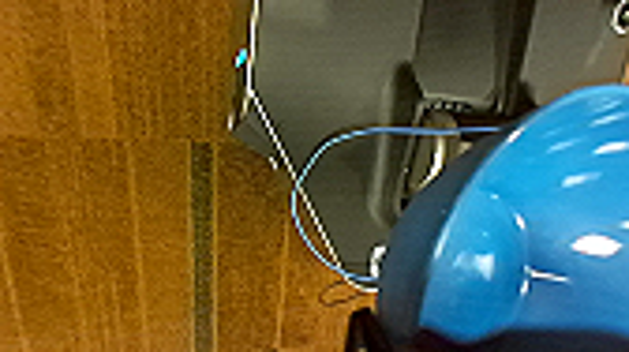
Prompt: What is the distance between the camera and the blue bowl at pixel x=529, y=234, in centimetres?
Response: 17.7

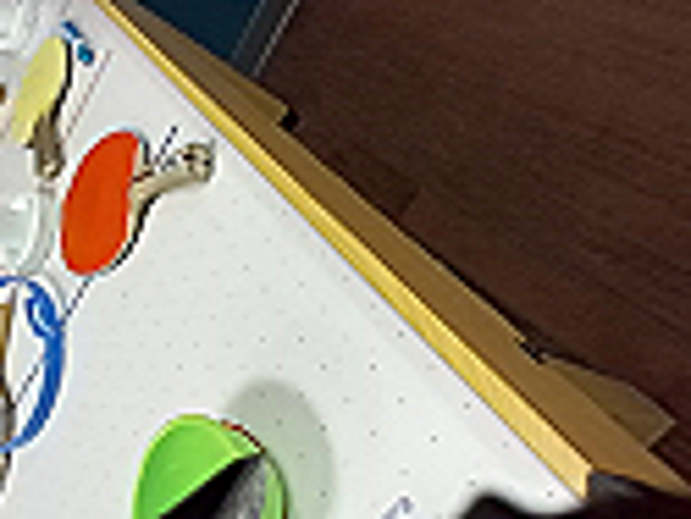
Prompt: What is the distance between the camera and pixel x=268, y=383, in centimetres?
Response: 33.3

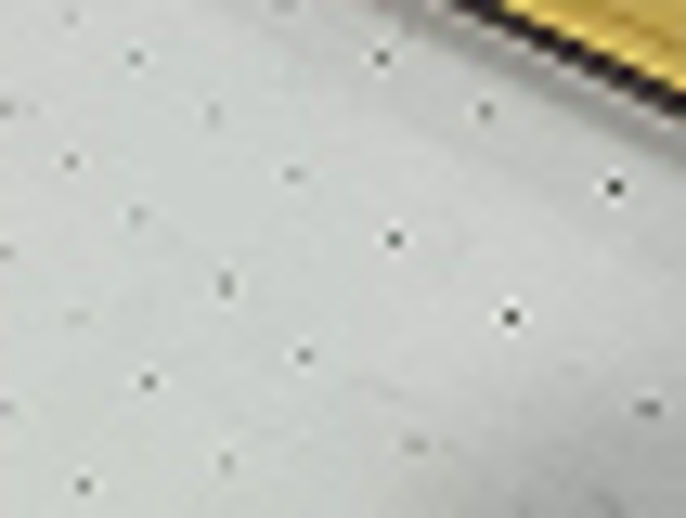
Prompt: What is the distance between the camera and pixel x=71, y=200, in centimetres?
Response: 25.1

